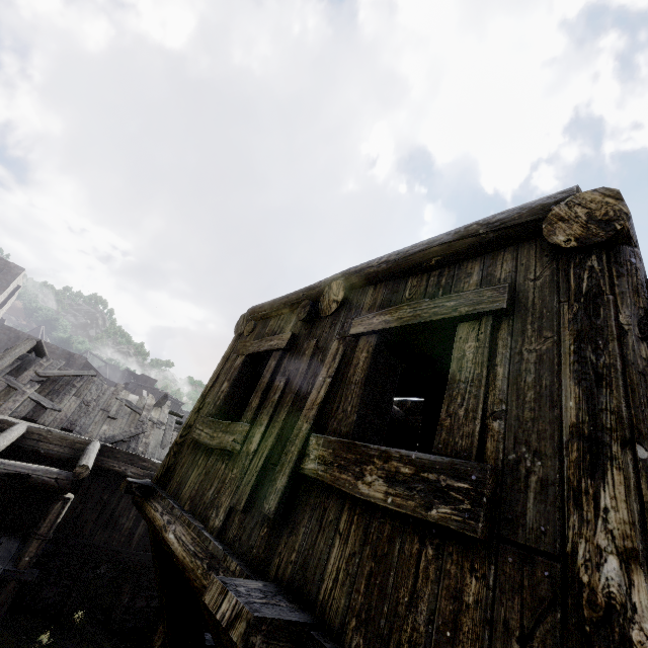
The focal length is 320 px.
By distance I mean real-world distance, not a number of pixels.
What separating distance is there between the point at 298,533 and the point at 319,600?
42cm

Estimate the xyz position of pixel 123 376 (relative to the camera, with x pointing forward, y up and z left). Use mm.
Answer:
(75938, -12221, 47105)

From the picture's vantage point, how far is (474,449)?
1647 mm

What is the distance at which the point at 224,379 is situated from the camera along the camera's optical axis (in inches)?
182

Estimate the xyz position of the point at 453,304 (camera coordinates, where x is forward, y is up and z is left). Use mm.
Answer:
(2246, 137, -895)

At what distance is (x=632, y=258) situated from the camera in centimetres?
181

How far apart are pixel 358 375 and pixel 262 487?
4.06 ft

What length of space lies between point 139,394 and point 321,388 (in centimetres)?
5609

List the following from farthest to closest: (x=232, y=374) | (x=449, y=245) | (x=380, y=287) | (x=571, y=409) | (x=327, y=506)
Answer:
(x=232, y=374) → (x=380, y=287) → (x=449, y=245) → (x=327, y=506) → (x=571, y=409)

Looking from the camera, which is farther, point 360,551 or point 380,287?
point 380,287

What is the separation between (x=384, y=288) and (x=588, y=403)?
1946 millimetres

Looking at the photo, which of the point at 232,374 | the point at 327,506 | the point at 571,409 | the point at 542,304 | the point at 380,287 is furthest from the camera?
the point at 232,374

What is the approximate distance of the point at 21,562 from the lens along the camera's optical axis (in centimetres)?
859

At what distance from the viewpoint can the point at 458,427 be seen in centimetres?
176

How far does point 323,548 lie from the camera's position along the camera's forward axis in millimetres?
1989

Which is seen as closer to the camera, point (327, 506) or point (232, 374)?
point (327, 506)

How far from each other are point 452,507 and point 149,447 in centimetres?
1524

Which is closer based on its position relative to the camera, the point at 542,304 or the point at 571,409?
the point at 571,409

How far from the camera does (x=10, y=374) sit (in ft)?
42.7

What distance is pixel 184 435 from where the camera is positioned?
4.41 m

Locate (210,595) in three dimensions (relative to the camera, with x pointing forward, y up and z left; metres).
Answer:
(1.79, -1.50, 0.63)

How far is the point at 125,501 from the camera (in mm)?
11867

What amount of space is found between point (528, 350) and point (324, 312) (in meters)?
2.16
